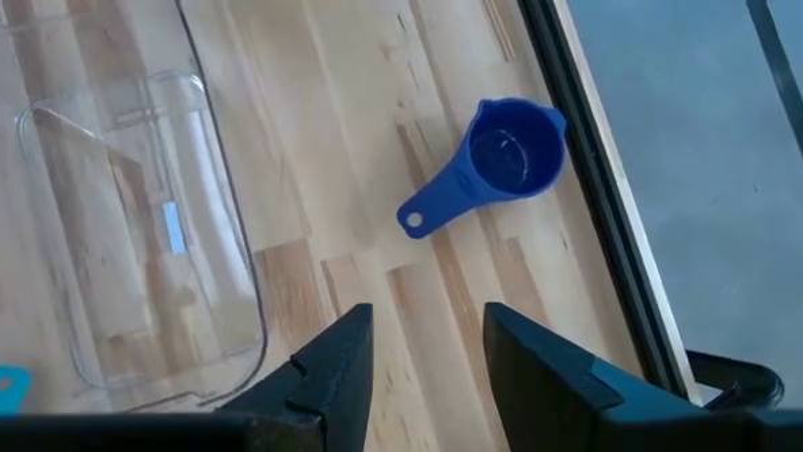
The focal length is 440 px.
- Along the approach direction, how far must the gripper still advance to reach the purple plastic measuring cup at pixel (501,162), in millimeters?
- Roughly 274 mm.
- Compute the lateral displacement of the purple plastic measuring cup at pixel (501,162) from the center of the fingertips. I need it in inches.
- Right 3.1 in.
